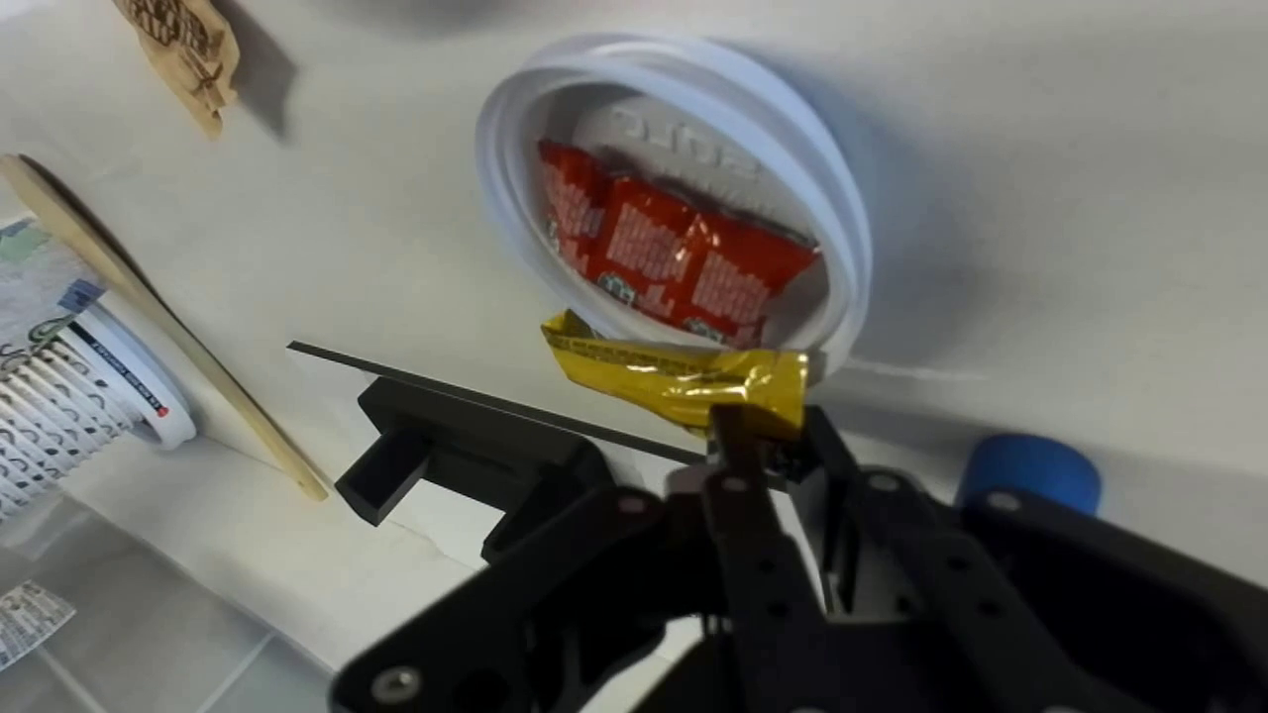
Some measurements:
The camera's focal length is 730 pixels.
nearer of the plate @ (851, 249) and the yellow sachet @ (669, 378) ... The plate.
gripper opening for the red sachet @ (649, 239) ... 0.023 m.
